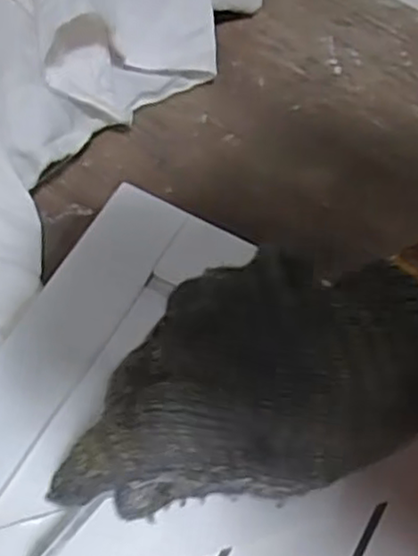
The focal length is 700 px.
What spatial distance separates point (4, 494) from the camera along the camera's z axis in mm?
291

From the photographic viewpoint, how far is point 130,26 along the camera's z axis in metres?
0.406

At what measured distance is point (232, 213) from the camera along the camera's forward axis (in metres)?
0.394

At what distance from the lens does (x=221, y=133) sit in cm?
41.9

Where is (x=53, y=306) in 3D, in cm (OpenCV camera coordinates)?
(-7.6, 1.4, 33.3)

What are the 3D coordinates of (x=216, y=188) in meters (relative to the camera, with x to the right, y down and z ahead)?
(0.003, -0.048, 0.400)

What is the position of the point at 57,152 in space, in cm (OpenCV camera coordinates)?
(-8.0, -6.4, 36.9)

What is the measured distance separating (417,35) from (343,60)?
53mm

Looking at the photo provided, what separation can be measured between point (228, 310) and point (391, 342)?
53mm

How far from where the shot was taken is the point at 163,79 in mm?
423

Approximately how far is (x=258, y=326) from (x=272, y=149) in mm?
223

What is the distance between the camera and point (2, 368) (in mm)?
313

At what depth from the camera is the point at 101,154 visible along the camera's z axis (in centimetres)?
40.3

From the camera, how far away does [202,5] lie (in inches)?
16.35

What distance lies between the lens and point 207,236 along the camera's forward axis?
0.363 m

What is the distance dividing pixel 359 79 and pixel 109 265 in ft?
0.664
